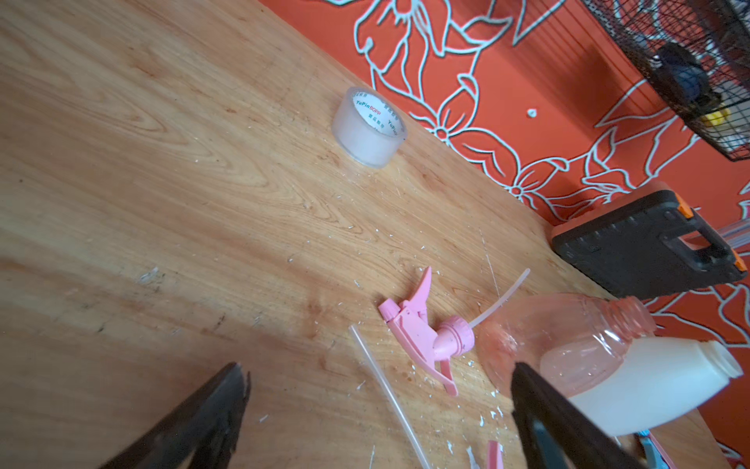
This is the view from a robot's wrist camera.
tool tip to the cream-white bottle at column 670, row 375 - 28.9 cm
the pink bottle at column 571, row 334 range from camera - 21.3 cm
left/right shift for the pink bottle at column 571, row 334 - 15.6 cm right
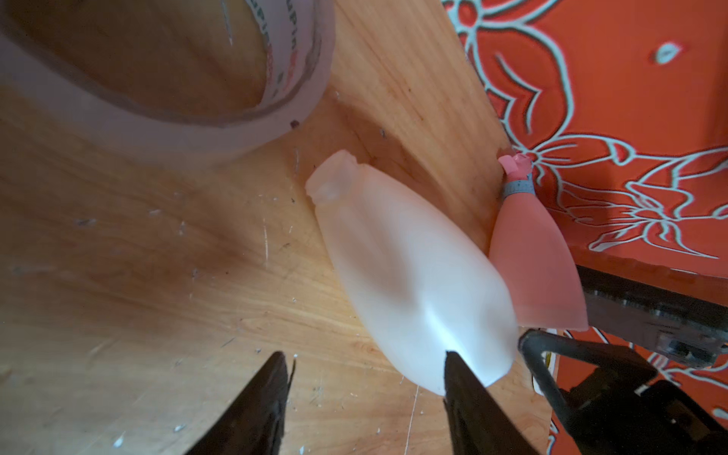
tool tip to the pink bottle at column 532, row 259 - 21.6 cm
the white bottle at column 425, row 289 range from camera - 11.9 cm
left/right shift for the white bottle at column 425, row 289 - 2.7 cm right
